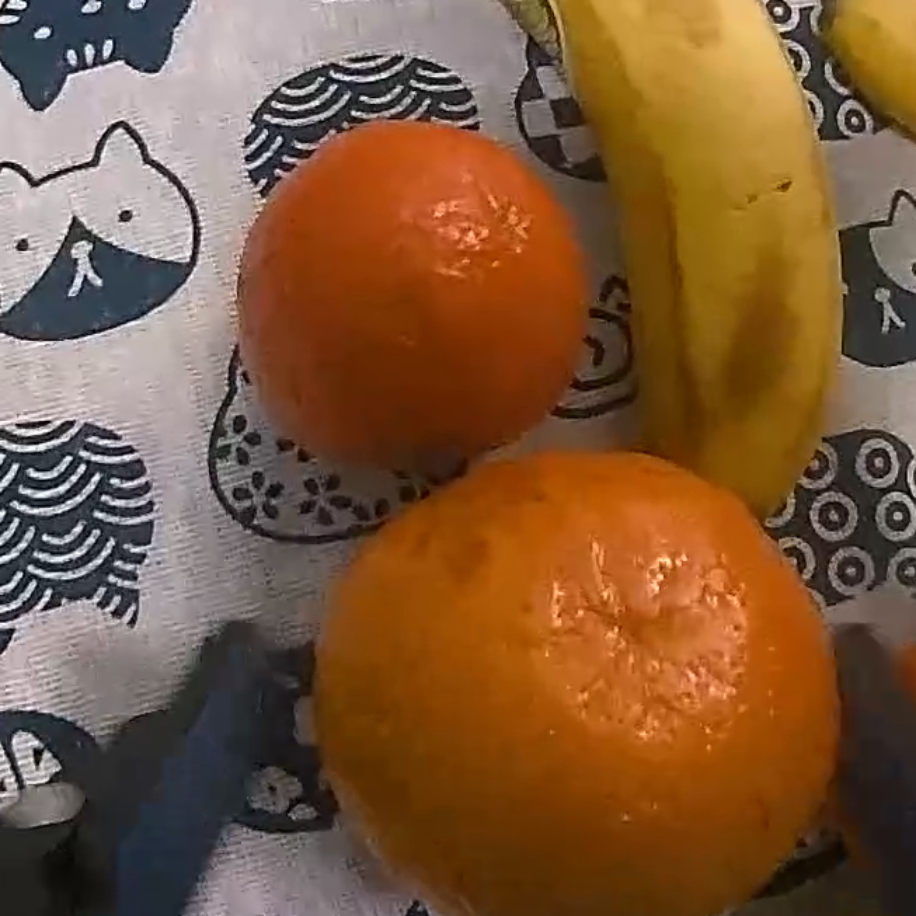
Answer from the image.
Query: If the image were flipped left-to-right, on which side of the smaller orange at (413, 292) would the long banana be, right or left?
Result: Left
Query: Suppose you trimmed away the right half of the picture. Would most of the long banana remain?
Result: No
